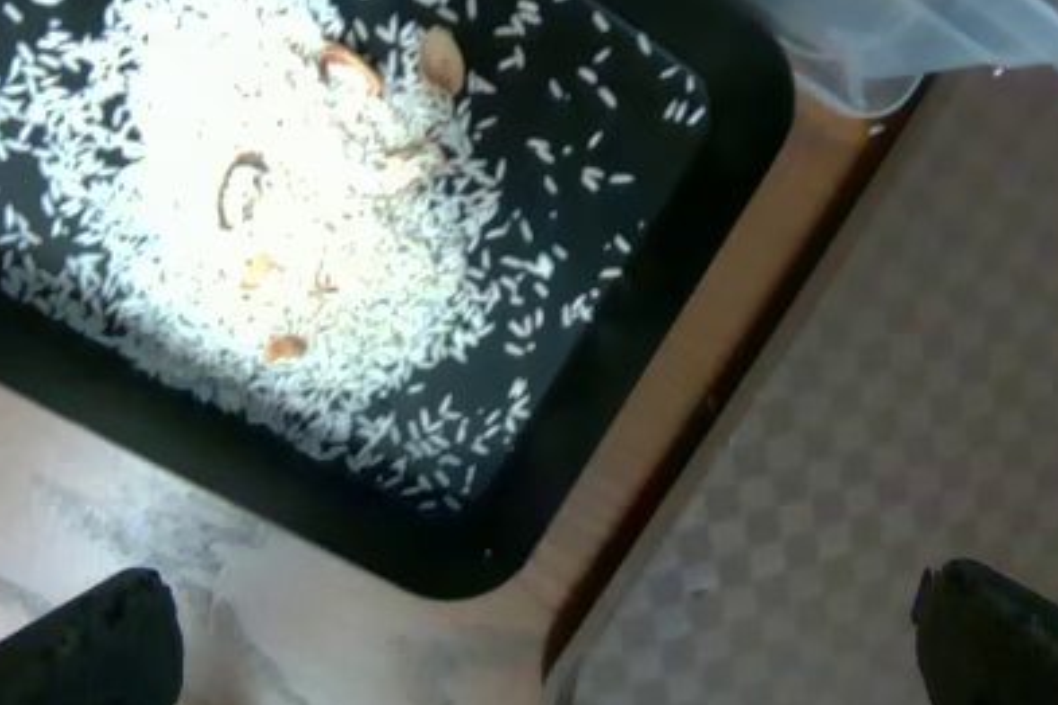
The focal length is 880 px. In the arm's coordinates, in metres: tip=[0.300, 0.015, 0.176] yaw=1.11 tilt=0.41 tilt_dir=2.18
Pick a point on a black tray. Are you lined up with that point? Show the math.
Black tray: pixel (448, 552)
Going straight down, the gripper lands at: (419, 350)
Gap right in the image ≈ 0.008 m
Gap up in the image ≈ -0.061 m
Image right, in the arm's axes = (cos(yaw), sin(yaw)) = (cos(1.11), sin(1.11)) = (0.445, 0.896)
Image up, in the arm's axes = (-sin(yaw), cos(yaw)) = (-0.896, 0.445)
Move = gap right × image right + gap up × image up = 0.008 × (0.445, 0.896) + (-0.061) × (-0.896, 0.445) = (0.058, -0.020) m
New position = tip + move = (0.300, 0.015) + (0.058, -0.020) = (0.358, -0.005) m
Distance to move = √(0.058² + (-0.020)²) = 0.061 m
Lined up (within 0.02 m)? 0.061 ≥ 0.02, so no
